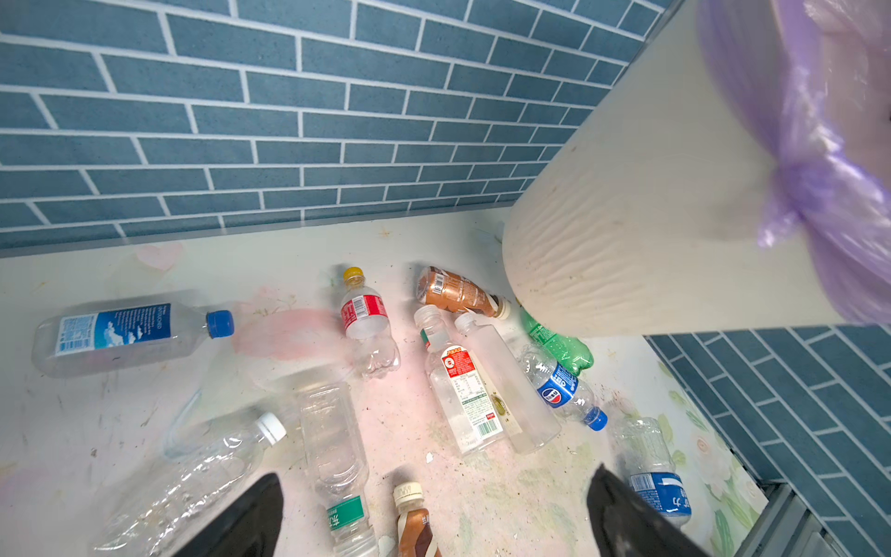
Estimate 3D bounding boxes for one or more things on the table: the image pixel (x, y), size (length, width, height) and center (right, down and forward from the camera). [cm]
1. clear plastic bottle: [528, 422], [19.2, 5.4, 6.6], [7.3, 14.4, 45.5] cm
2. clear plastic bottle: [461, 392], [19.5, 5.6, 6.0], [0.4, 13.1, 43.8] cm
3. clear plastic bottle: [365, 317], [15.6, 5.2, 6.3], [-11.7, 6.4, 43.7] cm

